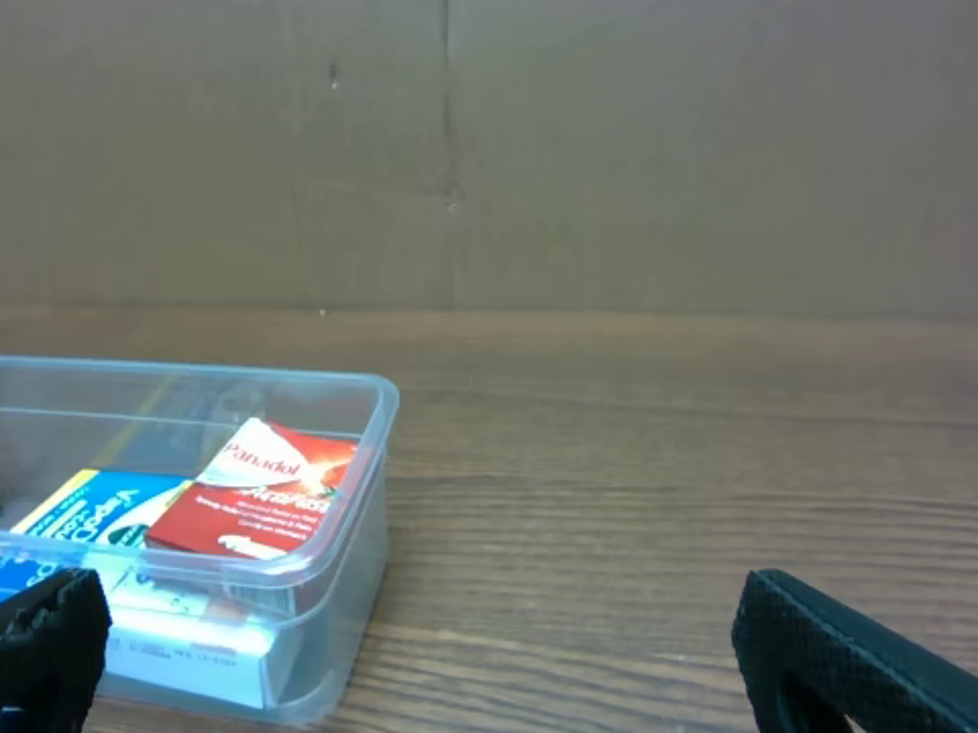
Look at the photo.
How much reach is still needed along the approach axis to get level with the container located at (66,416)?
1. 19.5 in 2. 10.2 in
2
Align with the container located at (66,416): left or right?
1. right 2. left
2
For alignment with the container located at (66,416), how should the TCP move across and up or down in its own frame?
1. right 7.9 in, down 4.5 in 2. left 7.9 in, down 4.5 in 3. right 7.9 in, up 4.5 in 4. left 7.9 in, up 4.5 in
2
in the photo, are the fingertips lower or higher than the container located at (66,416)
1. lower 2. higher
1
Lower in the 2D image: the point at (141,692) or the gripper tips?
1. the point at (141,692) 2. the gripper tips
1
